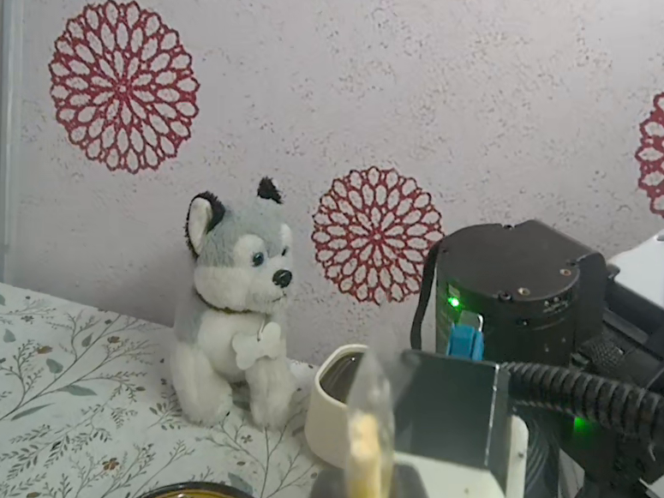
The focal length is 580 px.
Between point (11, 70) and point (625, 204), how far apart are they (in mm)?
801

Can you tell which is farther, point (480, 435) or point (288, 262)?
point (288, 262)

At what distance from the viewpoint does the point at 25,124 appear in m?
0.815

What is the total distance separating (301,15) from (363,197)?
0.731 feet

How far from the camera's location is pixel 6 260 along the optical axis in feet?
2.902

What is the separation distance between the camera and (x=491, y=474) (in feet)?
0.428

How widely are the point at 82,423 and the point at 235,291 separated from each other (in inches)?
7.51

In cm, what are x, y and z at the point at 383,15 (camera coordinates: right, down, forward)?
(6.0, -25.9, 65.0)

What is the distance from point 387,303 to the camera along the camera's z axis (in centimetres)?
76.6

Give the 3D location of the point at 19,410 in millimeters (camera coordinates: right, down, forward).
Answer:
(-303, 142, 621)

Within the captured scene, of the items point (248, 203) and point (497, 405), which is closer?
point (497, 405)

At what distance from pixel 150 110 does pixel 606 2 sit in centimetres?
57.2

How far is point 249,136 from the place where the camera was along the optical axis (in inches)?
29.11

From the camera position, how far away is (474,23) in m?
0.627

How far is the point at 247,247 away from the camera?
22.93 inches

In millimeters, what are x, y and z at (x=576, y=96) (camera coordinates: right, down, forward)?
(281, -165, 625)

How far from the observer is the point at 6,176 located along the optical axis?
83.8 cm

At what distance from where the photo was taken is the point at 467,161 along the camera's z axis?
0.681 meters

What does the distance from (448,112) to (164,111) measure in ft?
1.207

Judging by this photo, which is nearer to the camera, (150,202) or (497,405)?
(497,405)

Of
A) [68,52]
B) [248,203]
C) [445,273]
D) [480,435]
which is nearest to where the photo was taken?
[480,435]

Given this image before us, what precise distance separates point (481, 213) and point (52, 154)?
0.583m

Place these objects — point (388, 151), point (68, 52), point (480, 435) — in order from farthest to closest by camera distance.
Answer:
point (68, 52)
point (388, 151)
point (480, 435)
